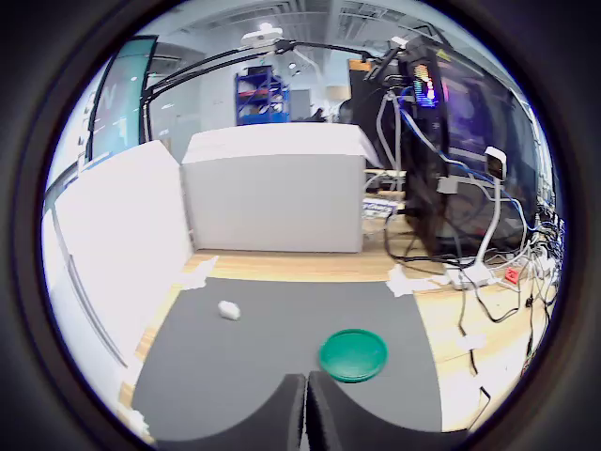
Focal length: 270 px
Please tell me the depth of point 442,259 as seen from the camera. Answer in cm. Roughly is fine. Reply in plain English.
Seen from the camera, point 442,259 lies at a depth of 45 centimetres.

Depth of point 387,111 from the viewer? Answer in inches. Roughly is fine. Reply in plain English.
Looking through the camera, point 387,111 is about 20 inches away.

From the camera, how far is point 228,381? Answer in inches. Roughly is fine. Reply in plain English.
Point 228,381 is at a depth of 10 inches.

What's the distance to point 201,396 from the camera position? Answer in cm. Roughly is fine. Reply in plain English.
Point 201,396 sits 22 centimetres from the camera.

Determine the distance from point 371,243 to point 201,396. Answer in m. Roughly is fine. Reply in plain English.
Straight-line distance, point 371,243 to point 201,396: 0.45 metres.

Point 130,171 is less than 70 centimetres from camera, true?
yep

